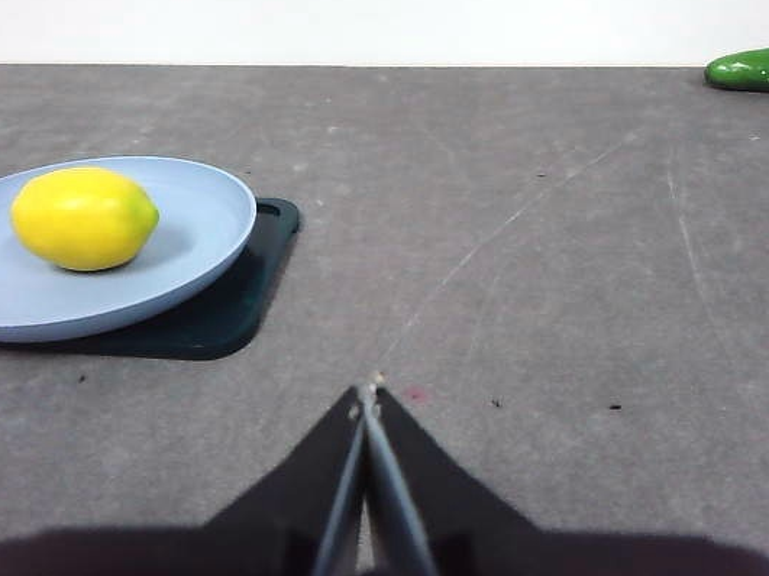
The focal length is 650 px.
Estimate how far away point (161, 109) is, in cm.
62.5
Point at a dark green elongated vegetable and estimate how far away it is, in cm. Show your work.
Position in the image: (763, 70)
Opposite edges: (761, 49), (761, 91)
Size in the image = 91 - 49 = 42 px
True size ≈ 3.8 cm
Distance = focal length * true size / size in the image = 650 * 3.8 / 42 = 58.8 cm
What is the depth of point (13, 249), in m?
0.39
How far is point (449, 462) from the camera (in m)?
0.10
